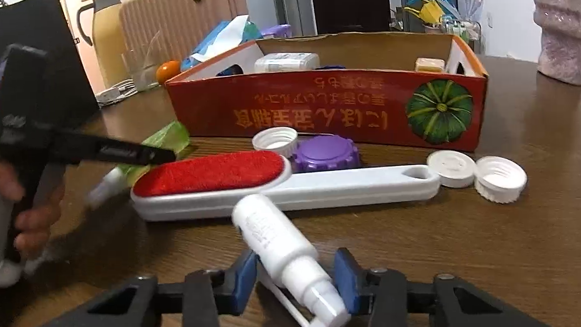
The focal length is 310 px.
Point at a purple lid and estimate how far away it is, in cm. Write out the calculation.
Position in the image: (326, 152)
Edges: (294, 155), (357, 150)
Apparent span = sqrt((357 - 294)^2 + (155 - 150)^2) = 63 px
Actual span: about 5.0 cm
Depth = focal length * actual span / apparent span = 310 * 5.0 / 63 = 24.6 cm
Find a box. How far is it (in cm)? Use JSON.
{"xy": [378, 100], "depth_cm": 25.0}
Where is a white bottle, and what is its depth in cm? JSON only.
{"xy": [289, 258], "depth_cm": 13.1}
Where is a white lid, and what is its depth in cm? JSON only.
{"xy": [455, 167], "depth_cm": 21.5}
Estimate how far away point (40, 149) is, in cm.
14.9
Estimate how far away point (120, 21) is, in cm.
60.6
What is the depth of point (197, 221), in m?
0.224
